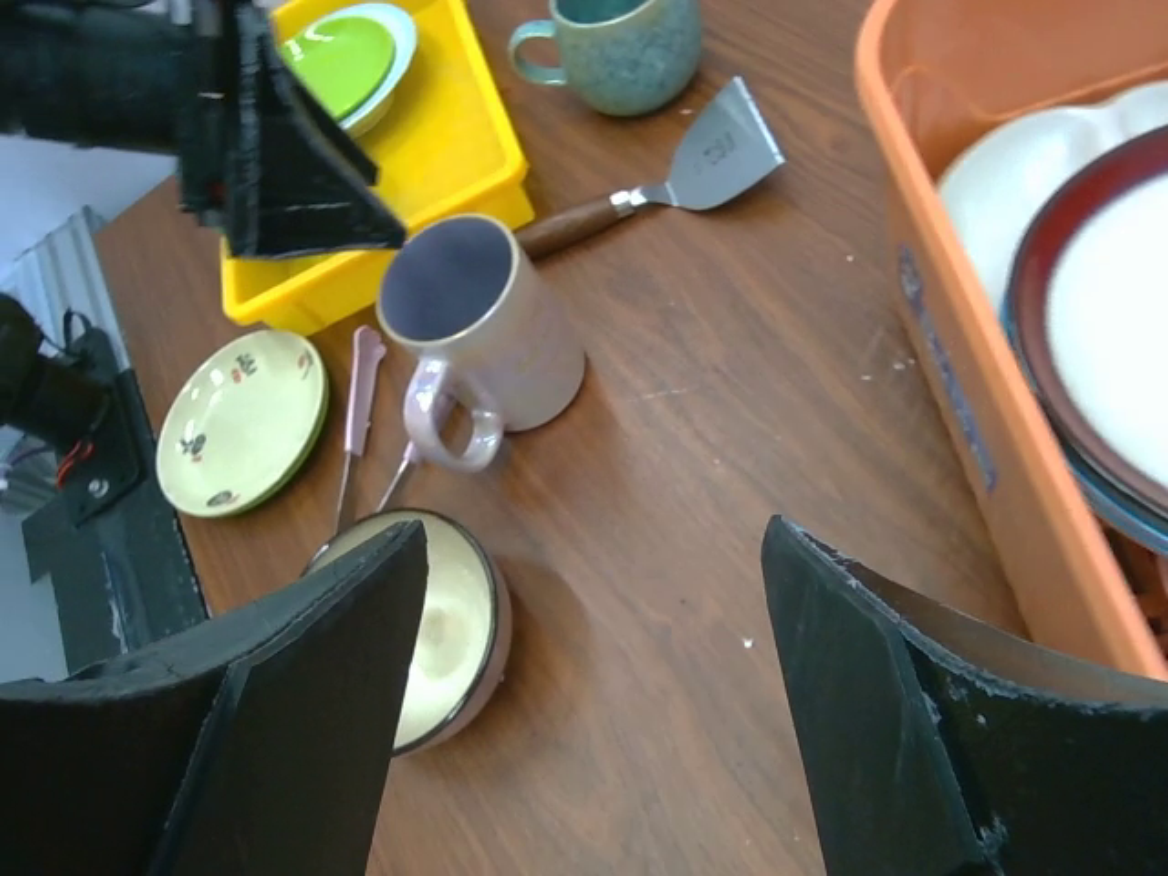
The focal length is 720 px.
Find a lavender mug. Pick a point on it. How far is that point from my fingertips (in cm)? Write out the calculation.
Where the fingertips would meet: pixel (591, 535), depth: about 14.9 cm
Lavender mug: pixel (464, 300), depth: about 42.9 cm
Forward = object depth - fingertip depth = 42.9 - 14.9 = 28.0 cm
Right of the fingertips: about -7.9 cm
Down from the fingertips: about -10.7 cm
Total distance = sqrt(forward^2 + right^2 + down^2) = sqrt(28.0^2 + (-7.9)^2 + (-10.7)^2) = 31.0 cm
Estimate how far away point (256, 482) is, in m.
0.514
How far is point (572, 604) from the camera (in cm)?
41.3
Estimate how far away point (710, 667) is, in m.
0.375
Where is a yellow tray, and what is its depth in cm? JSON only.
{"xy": [444, 146], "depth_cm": 60.9}
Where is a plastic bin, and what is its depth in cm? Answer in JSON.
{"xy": [946, 72], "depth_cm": 34.5}
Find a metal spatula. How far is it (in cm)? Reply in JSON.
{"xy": [727, 150], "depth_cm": 48.4}
